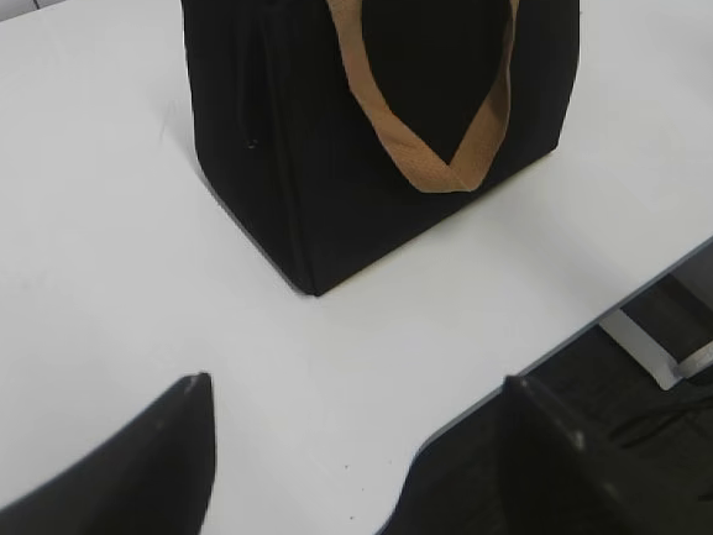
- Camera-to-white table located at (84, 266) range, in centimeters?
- 40.7 centimeters.
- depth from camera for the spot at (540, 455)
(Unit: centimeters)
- 9.6 centimeters.
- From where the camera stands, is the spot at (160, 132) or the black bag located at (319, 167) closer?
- The black bag located at (319, 167).
